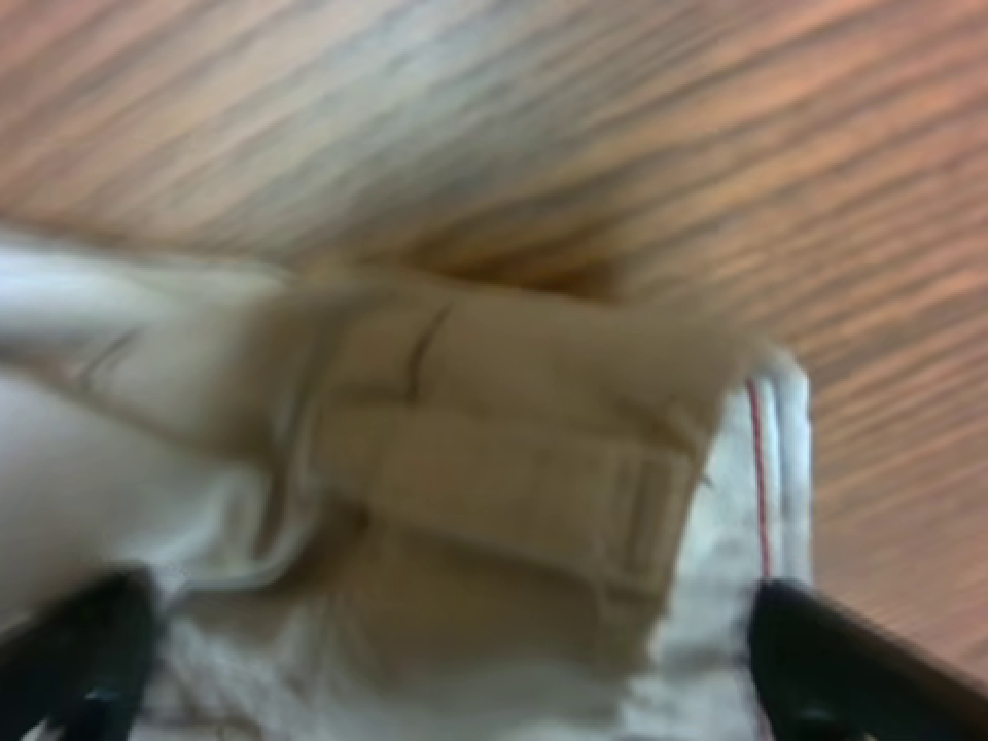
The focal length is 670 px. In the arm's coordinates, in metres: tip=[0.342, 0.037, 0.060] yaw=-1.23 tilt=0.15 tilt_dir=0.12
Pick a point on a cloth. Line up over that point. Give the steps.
Cloth: pixel (447, 484)
Spot straight below the gripper: (442, 484)
Gap right in the picture ≈ 0.001 m
Gap up in the picture ≈ 0.000 m
Picture right, in the arm's axes = (cos(yaw), sin(yaw)) = (cos(-1.23), sin(-1.23)) = (0.334, -0.942)
Picture up, in the arm's axes = (-sin(yaw), cos(yaw)) = (0.942, 0.334)
Move = gap right × picture right + gap up × picture up = 0.001 × (0.334, -0.942) + 0.000 × (0.942, 0.334) = (0.000, -0.001) m
New position = tip + move = (0.342, 0.037) + (0.000, -0.001) = (0.342, 0.036) m
Length of the move = √(0.000² + (-0.001)²) = 0.001 m
Lined up to begin with (within 0.02 m)? 0.001 < 0.02, so yes
